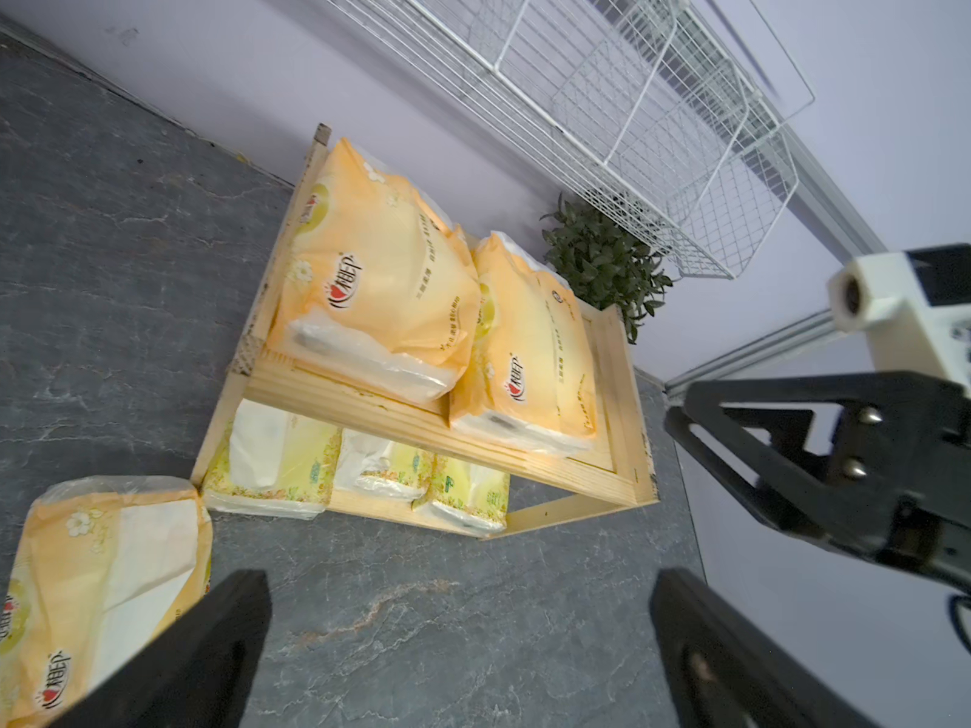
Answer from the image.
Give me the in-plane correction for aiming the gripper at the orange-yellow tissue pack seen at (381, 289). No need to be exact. left: 4 cm, up: 2 cm
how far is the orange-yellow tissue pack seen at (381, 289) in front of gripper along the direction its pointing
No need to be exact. 14 cm
